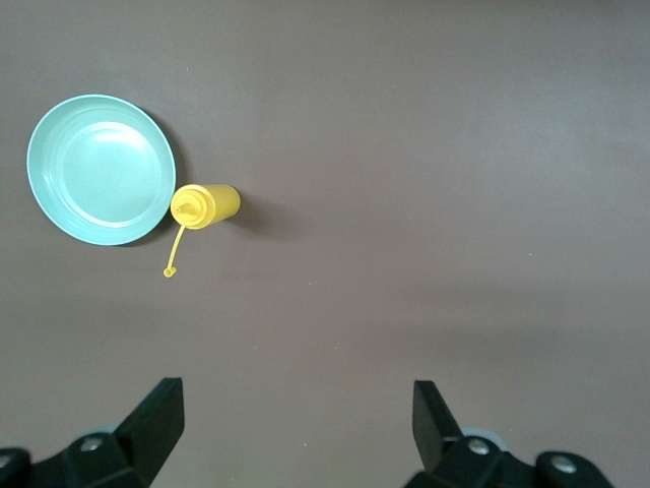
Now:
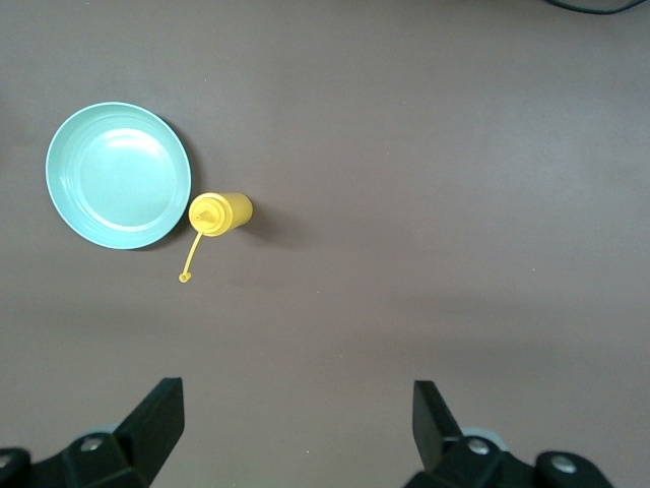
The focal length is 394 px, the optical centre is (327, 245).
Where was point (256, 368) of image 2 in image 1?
[250, 362]
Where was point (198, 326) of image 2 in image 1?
[190, 322]
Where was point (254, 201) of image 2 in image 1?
[242, 193]
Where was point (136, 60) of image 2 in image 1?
[115, 50]
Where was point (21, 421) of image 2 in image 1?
[16, 421]
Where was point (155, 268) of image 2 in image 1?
[144, 264]
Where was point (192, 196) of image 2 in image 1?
[176, 189]
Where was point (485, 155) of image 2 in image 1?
[478, 137]
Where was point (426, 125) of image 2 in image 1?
[415, 109]
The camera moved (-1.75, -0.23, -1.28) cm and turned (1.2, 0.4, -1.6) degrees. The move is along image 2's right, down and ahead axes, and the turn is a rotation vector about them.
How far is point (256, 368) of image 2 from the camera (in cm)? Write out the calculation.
In image 1: (250, 362)
Lens distortion: small
With the camera's turn undone = (250, 362) rotated by (-1.2, -0.4, 1.6) degrees = (243, 369)
Disparity in x = 243 - 256 = -13 px
Pixels from centre = 243 - 327 = -84 px
Depth = (focal length · move right - pixels from centre · move ahead) / disparity = (394 · (-1.75) - (-84) · (-1.28)) / (-13) = (-689.5 - 107.52) / (-13) = -797.02 / (-13) = 61.3 cm
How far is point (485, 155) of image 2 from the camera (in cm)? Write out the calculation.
In image 1: (478, 137)
Lens distortion: small
With the camera's turn undone = (478, 137) rotated by (-1.2, -0.4, 1.6) degrees = (477, 150)
Disparity in x = 477 - 485 = -8 px, too small to triangulate
Depth ≈ 55.6 cm
